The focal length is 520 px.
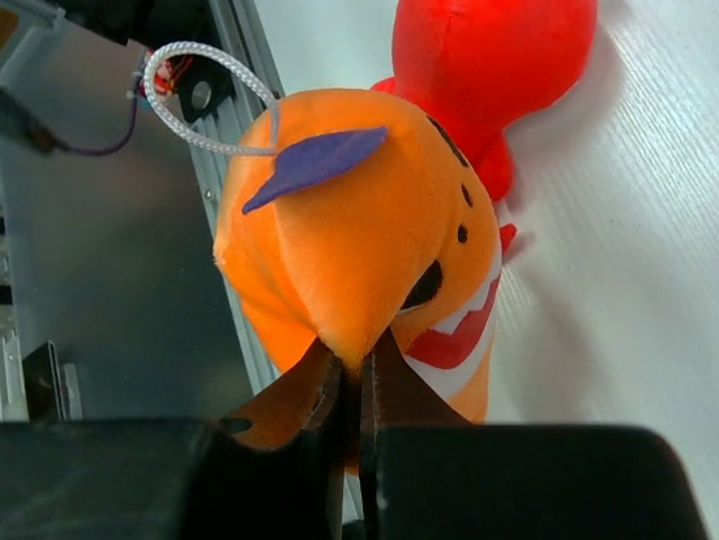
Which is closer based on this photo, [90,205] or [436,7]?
[436,7]

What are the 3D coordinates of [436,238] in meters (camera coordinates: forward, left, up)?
(0.133, -0.020, 0.008)

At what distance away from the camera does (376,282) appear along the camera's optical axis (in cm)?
11.8

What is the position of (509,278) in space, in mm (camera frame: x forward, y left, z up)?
(334, -98, -6)

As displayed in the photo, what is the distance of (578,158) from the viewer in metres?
0.315

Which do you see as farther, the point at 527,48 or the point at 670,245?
the point at 670,245

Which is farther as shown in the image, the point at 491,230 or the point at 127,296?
the point at 127,296

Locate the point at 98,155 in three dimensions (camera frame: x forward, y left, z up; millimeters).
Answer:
(649, 326, 143)

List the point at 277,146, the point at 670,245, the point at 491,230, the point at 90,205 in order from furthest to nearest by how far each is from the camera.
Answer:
the point at 90,205
the point at 670,245
the point at 491,230
the point at 277,146

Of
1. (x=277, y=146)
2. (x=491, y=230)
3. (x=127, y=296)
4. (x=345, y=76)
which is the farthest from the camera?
(x=127, y=296)

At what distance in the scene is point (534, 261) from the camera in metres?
0.326

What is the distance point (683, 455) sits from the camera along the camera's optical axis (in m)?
0.271

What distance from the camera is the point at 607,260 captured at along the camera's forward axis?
0.987 feet

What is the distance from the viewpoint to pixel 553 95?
0.287 metres

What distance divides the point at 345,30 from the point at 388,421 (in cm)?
42.5

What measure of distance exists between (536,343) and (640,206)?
10.2cm

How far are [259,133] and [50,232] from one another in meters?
0.688

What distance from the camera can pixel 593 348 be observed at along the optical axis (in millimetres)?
301

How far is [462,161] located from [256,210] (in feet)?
0.226

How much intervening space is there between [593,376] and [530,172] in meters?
0.133

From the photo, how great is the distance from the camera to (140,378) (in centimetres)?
55.8

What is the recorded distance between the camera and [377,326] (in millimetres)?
118

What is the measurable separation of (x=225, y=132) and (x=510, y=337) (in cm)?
34.6
